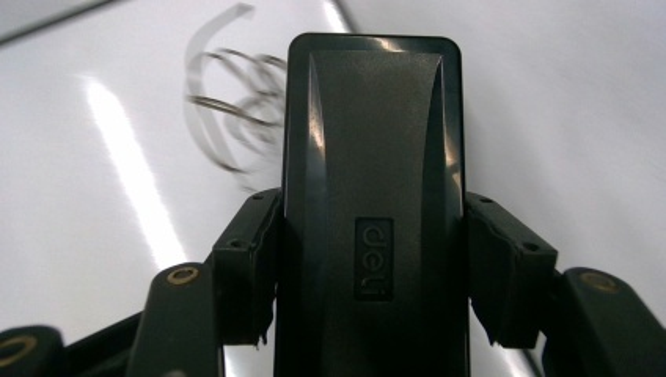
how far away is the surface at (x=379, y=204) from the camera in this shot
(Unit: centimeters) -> 7.8
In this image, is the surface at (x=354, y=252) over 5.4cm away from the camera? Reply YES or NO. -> YES.
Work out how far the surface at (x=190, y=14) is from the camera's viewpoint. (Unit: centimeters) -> 12.5
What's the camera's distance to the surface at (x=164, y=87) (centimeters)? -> 12.1
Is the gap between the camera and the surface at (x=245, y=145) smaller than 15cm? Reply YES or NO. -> YES.
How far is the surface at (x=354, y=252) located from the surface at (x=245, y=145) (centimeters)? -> 6.2
